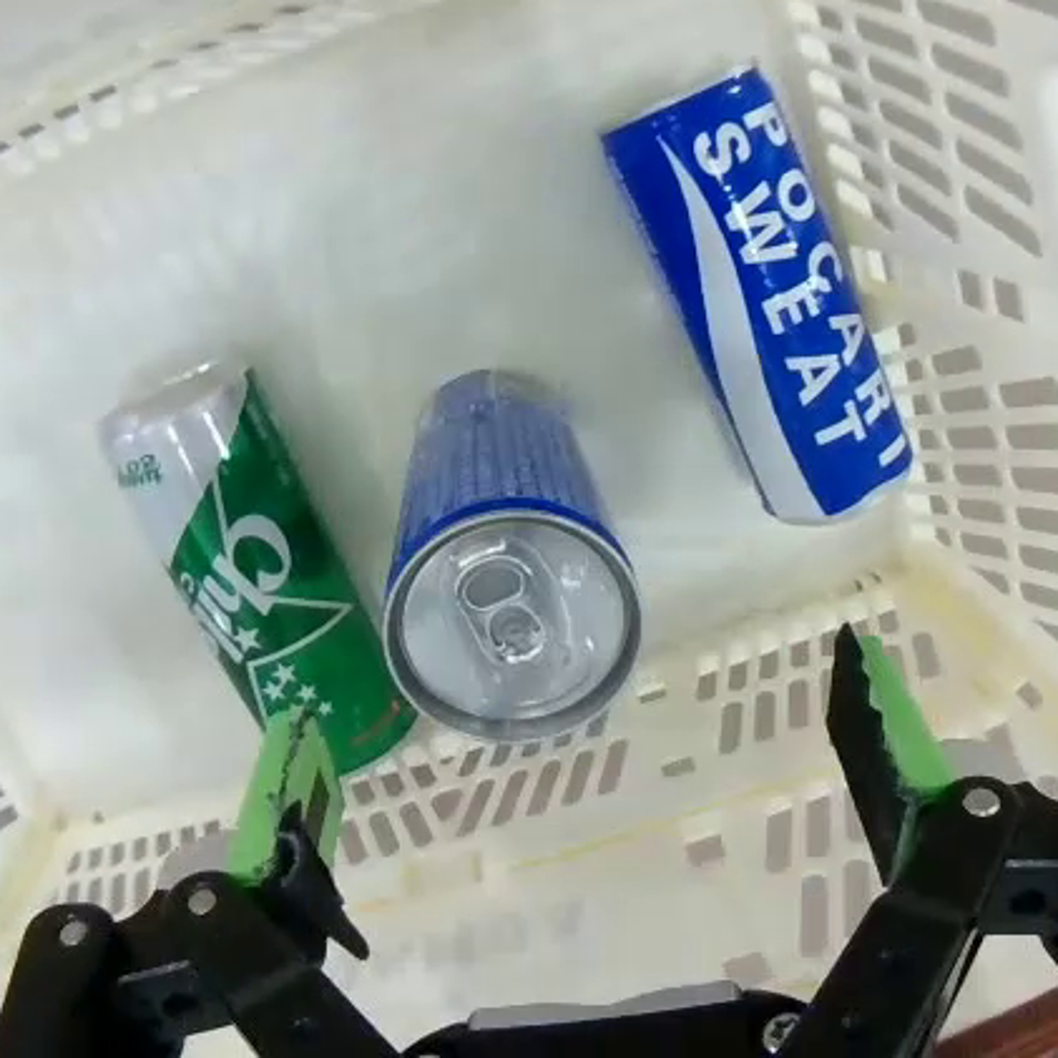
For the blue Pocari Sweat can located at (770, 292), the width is 0.048 m.
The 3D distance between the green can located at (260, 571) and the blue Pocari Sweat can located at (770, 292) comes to 0.166 m.
